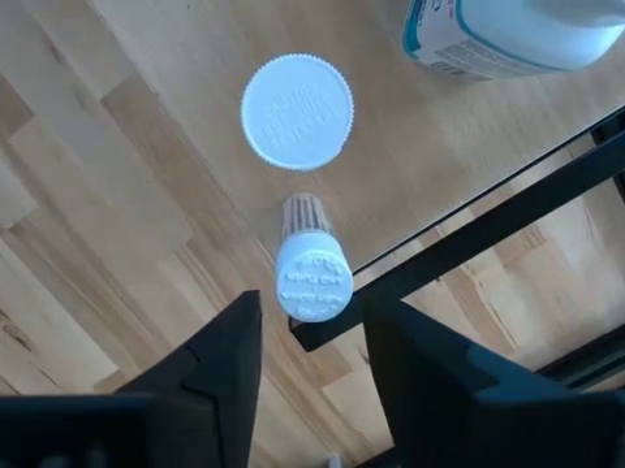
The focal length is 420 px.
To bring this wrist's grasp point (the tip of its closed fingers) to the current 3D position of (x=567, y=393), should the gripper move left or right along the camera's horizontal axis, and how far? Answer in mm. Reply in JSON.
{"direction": "right", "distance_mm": 33}

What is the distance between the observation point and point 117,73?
10.99 inches

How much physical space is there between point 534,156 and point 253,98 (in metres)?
0.119

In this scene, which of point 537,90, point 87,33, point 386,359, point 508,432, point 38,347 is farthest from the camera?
point 38,347

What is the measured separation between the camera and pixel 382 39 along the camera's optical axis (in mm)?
149

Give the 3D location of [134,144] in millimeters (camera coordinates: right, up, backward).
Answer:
(-128, 64, -293)

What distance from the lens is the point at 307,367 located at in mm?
355

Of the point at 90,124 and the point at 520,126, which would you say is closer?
the point at 520,126

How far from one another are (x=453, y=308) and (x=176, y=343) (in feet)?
0.747

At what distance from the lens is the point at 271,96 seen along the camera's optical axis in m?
0.095

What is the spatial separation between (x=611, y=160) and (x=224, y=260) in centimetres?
25.0

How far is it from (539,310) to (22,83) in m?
0.426

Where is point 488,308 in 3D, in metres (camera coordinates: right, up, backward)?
(0.141, -0.060, -0.351)

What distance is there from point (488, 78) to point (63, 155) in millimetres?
283

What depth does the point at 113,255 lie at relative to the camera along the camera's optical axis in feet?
1.034

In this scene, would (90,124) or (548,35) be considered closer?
(548,35)

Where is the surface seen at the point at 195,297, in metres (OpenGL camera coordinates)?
(-0.093, -0.050, -0.330)

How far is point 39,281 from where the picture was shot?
12.47 inches

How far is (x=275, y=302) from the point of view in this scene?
33.6 centimetres

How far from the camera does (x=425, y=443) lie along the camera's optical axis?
75 mm

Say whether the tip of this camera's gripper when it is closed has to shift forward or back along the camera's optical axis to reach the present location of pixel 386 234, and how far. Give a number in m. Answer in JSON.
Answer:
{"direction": "forward", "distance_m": 0.061}

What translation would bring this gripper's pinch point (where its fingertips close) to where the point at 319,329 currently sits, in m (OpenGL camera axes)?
(0.000, -0.014, -0.036)

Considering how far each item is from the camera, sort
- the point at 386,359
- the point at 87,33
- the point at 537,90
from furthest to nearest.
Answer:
1. the point at 87,33
2. the point at 537,90
3. the point at 386,359

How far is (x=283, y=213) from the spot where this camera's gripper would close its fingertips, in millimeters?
63

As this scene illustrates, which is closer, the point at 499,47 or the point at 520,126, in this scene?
the point at 499,47

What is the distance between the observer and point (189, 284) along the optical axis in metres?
0.326

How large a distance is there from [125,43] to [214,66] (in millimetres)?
32
